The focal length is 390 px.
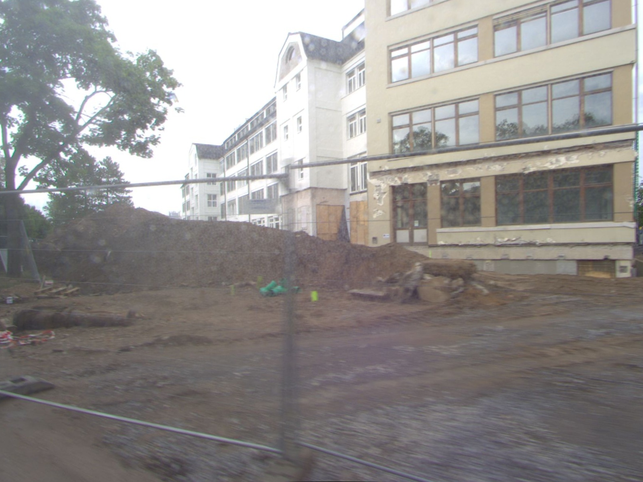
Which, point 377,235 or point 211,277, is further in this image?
point 377,235

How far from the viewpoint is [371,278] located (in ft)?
41.0

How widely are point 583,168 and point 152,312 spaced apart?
19.5m

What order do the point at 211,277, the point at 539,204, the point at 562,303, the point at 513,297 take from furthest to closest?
the point at 539,204 → the point at 211,277 → the point at 513,297 → the point at 562,303

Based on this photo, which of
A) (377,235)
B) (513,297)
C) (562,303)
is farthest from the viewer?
(377,235)

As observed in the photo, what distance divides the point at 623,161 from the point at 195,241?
18.7 m

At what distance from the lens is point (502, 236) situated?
2021 cm

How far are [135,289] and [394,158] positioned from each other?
12.3m

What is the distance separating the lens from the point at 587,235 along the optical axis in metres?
18.2

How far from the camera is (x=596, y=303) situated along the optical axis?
354 inches

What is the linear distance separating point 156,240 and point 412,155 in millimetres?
14772

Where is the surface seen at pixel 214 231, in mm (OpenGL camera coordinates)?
(-4130, 355, -15417)

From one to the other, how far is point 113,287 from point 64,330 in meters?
6.39

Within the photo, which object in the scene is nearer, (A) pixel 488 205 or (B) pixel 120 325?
(B) pixel 120 325

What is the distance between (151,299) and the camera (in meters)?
10.5

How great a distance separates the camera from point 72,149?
1636 cm

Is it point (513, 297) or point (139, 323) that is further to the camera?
point (513, 297)

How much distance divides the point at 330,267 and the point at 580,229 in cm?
1293

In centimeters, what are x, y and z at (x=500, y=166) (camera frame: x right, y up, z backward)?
(927, 369, -2028)

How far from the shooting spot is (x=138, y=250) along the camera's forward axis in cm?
1501

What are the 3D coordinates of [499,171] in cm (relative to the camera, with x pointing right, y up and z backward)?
(925, 348, -2025)

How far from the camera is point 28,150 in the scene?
16.8 metres

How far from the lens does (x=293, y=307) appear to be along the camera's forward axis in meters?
9.26
